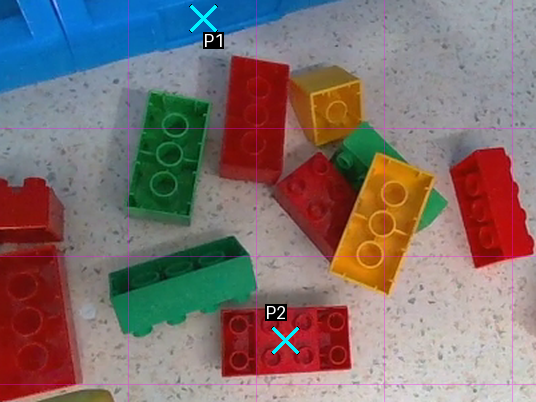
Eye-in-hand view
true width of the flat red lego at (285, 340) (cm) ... 3.1
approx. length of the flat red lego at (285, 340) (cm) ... 6.3
